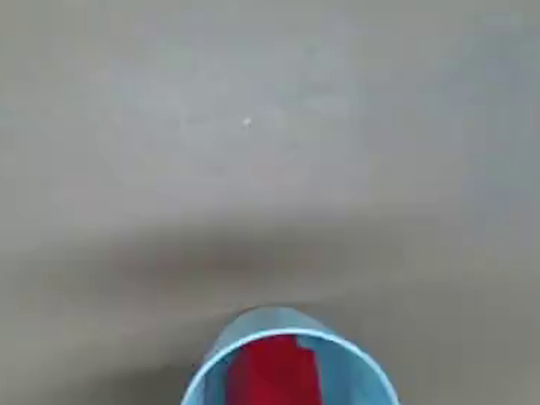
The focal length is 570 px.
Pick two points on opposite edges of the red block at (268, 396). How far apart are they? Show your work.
Actual span: about 4.0 cm
Endpoints: (225, 396), (320, 396)
Span in pixels = 320 - 225 = 95 px
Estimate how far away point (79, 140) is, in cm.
25.6
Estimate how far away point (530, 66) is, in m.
0.253
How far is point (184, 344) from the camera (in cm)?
27.2
